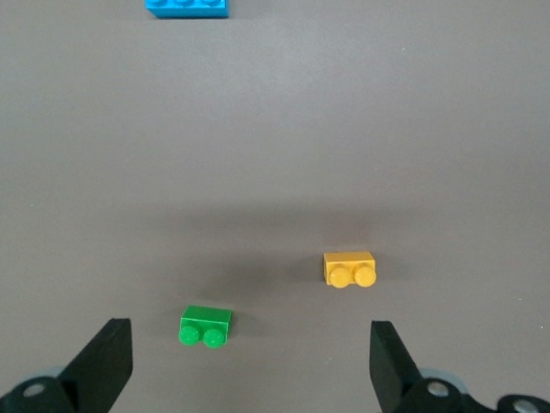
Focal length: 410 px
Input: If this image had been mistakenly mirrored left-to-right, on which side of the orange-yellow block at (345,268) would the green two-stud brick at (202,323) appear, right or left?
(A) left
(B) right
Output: B
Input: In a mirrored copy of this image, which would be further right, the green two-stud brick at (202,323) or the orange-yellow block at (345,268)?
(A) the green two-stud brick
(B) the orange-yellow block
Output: A
